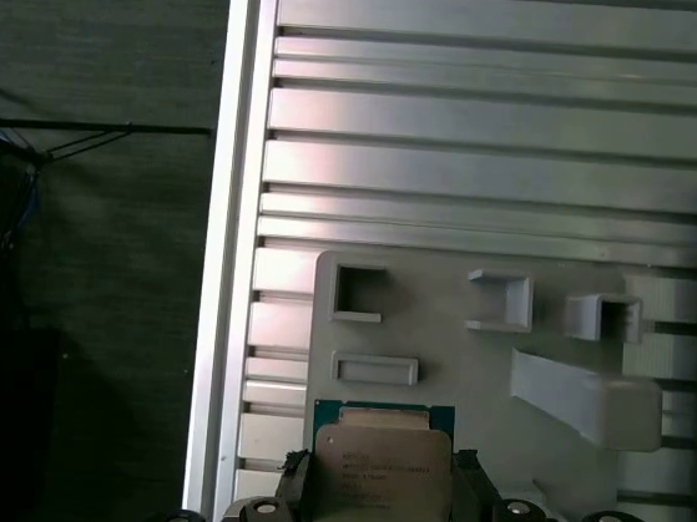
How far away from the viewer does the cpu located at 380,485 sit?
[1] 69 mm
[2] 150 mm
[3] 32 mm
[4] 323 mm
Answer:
[2] 150 mm
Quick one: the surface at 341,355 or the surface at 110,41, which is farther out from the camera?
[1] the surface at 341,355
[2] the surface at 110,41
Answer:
[2] the surface at 110,41
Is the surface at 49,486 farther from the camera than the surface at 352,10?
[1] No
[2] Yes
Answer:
[2] Yes
